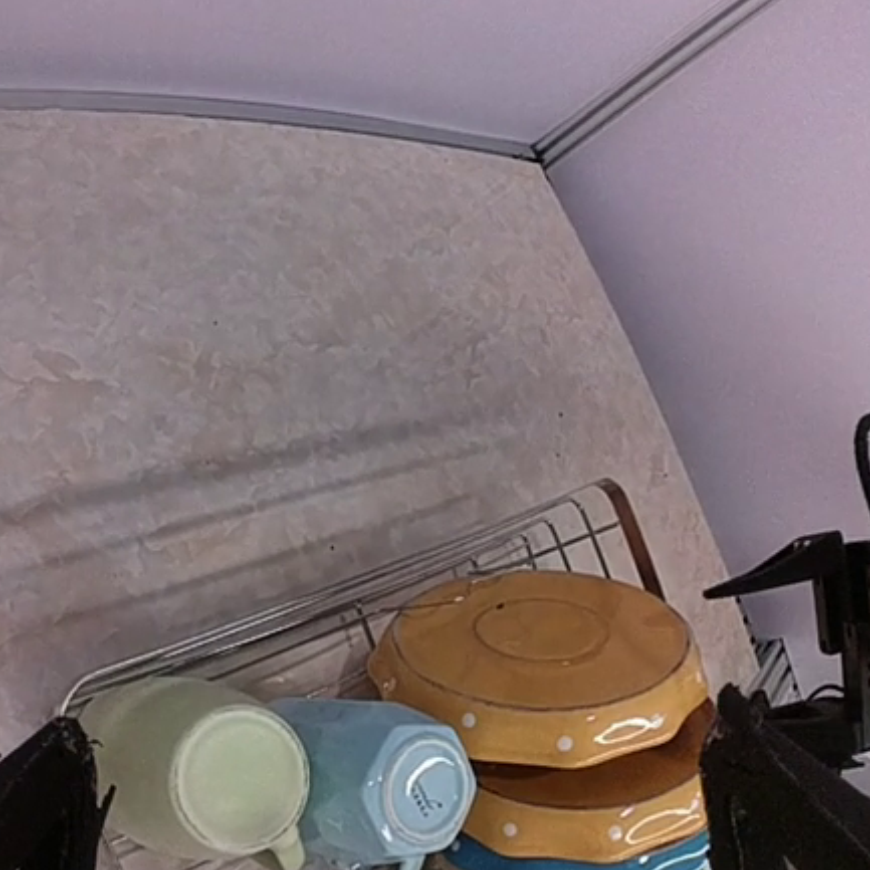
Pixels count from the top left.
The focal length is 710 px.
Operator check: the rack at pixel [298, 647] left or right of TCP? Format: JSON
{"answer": "left"}
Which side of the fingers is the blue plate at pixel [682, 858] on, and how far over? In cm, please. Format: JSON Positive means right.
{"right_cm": 14.5}
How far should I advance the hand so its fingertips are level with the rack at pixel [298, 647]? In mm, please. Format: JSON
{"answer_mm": 241}
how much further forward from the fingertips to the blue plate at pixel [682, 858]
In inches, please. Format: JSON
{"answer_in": 3.6}
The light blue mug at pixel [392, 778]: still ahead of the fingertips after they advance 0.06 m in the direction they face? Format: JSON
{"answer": true}
